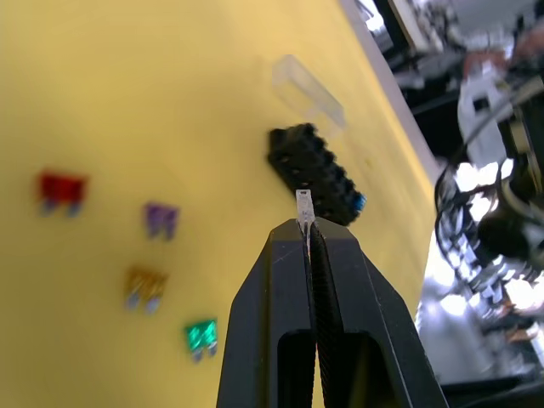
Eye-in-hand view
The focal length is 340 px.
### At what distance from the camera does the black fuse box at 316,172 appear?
around 26.8 centimetres

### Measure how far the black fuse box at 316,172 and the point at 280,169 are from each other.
around 2.9 centimetres

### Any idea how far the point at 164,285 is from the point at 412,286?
around 32.2 centimetres

